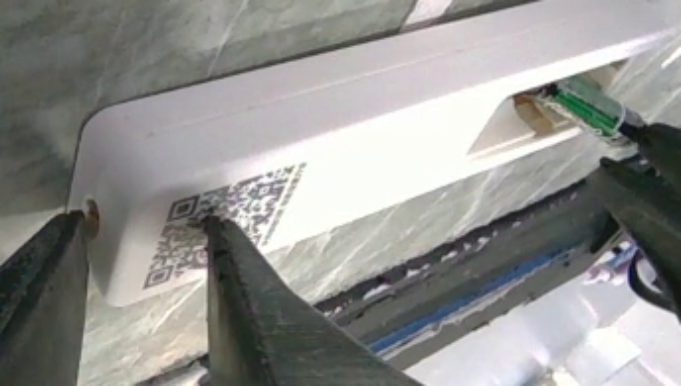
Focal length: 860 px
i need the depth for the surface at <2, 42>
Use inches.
4.4 inches
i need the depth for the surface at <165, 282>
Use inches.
6.0 inches
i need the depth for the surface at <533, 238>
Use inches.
16.3 inches
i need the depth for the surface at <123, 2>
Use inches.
4.8 inches
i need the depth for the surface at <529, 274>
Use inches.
17.8 inches
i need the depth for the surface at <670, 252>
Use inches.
8.9 inches
